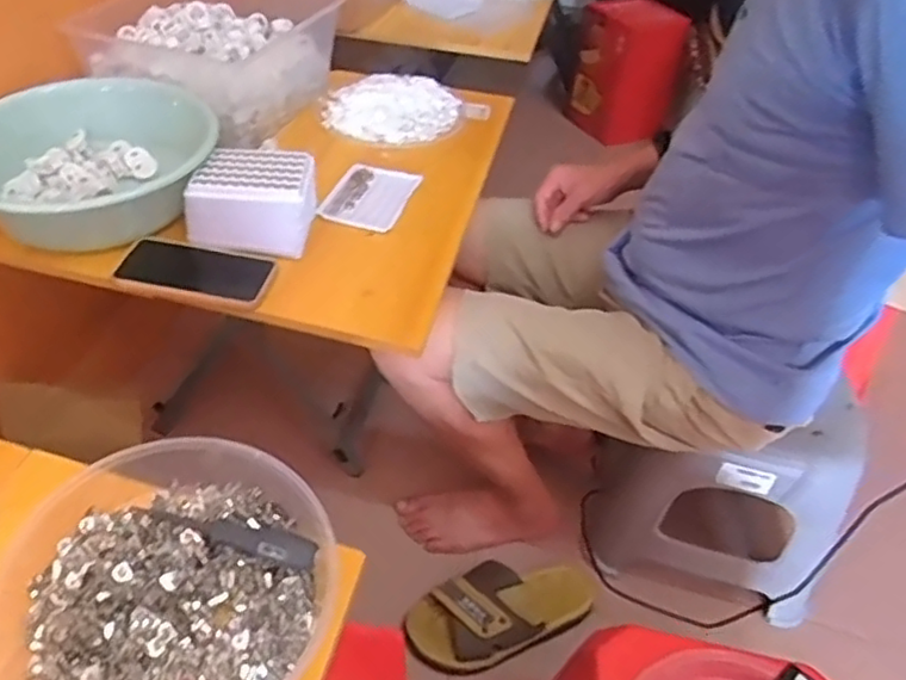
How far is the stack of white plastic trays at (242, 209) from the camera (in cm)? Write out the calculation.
Edge pixels: (183, 202), (316, 202)
Actual size ≈ 15.3 cm
Apparent size = 316 − 183 = 133 px
Focal length ≈ 730 px
Depth = focal length × actual size / apparent size = 730 × 15.3 / 133 = 84.0 cm
